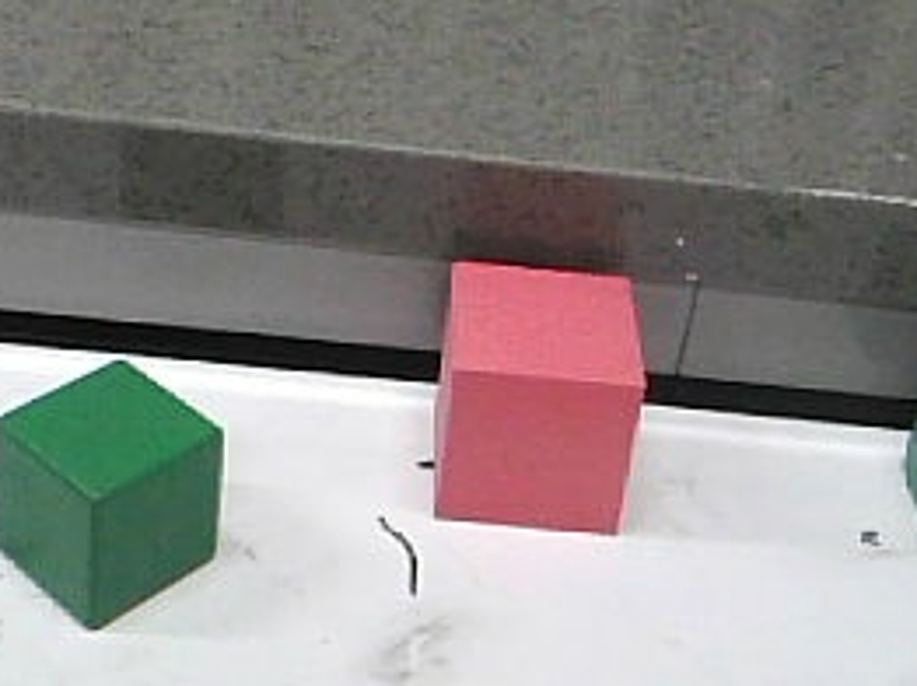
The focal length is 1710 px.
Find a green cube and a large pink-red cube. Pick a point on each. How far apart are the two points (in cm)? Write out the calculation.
Green cube: pixel (110, 467), depth ≈ 48.0 cm
Large pink-red cube: pixel (540, 397), depth ≈ 52.1 cm
Offset across the image ≈ 12.4 cm
Depth offset = 52.1 − 48.0 = 4.1 cm
Straight-line distance = √(offset across the image² + depth offset²) = √(12.4² + 4.1²) = 13.1 cm
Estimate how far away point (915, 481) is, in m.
0.576
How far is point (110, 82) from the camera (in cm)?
58.5
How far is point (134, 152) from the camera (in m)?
0.569
